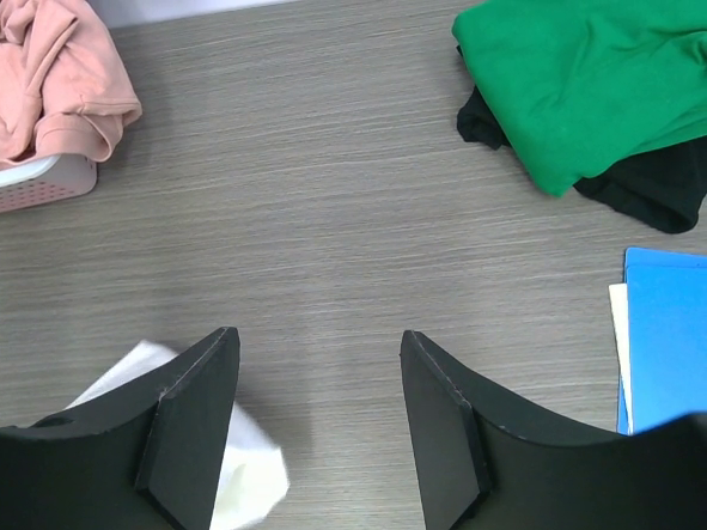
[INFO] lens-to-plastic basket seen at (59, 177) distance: 0.407 m
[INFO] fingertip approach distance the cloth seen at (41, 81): 0.278 m
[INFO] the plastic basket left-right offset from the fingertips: 0.232 m to the left
